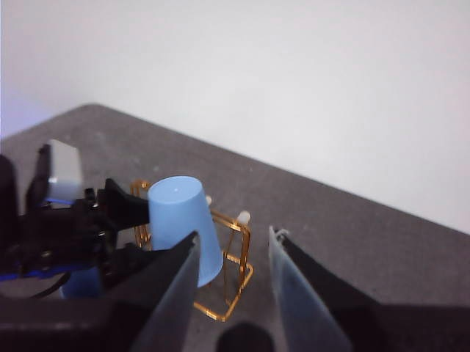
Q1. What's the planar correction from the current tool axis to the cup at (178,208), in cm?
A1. Left by 6.0 centimetres; down by 7.5 centimetres

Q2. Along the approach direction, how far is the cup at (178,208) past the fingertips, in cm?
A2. 17.3 centimetres

